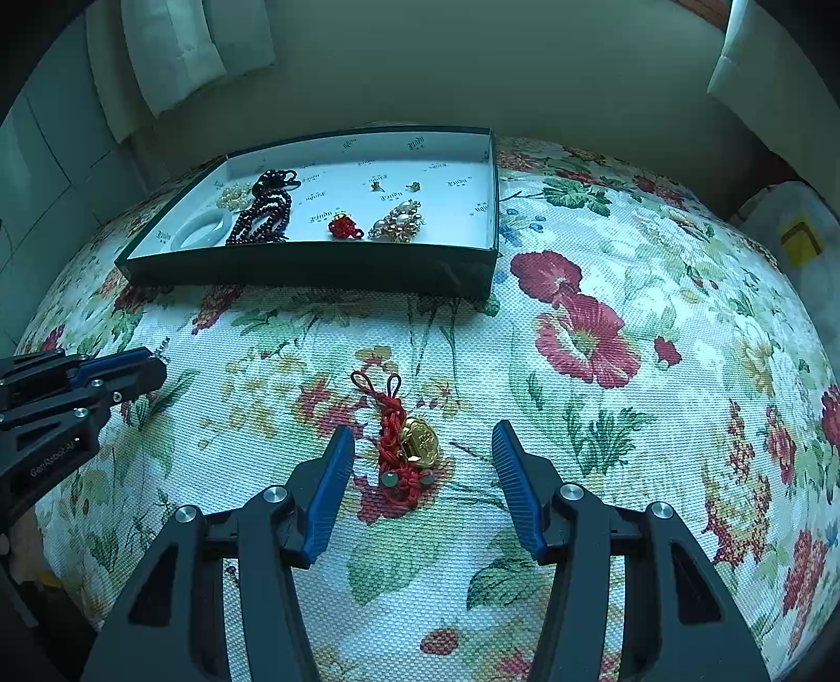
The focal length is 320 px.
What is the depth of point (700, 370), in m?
0.140
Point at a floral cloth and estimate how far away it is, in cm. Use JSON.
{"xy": [603, 419], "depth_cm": 13.0}
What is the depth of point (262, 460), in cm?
12.7
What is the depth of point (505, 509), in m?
0.113
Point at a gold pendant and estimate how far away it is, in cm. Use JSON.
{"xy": [407, 446], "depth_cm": 12.1}
